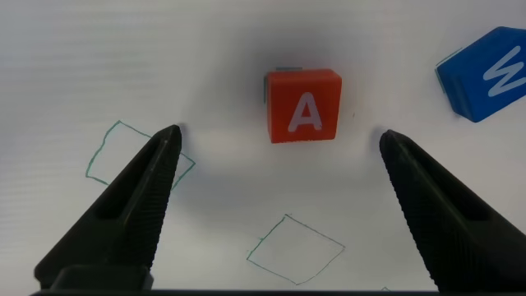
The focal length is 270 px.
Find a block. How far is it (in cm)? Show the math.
Position in the image: (302, 90)
Edge pixels: (267, 107), (339, 104)
Size in pixels = √((339 − 267)² + (107 − 104)²) = 72 px
True size ≈ 3.1 cm
Depth = focal length × true size ÷ size in pixels = 270 × 3.1 ÷ 72 = 11.6 cm
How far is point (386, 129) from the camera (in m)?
0.14
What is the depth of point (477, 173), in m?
0.16
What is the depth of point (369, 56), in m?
0.12
